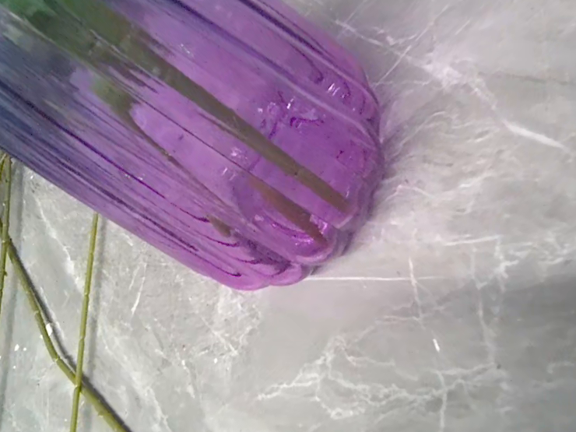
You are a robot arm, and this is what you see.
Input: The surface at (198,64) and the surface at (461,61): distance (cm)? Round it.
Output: 11
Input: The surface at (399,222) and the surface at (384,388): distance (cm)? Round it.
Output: 6
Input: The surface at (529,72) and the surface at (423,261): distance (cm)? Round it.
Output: 7
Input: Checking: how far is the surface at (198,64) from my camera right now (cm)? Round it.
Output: 15
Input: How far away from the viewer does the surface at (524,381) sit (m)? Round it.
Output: 0.16
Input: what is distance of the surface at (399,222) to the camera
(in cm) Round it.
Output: 21
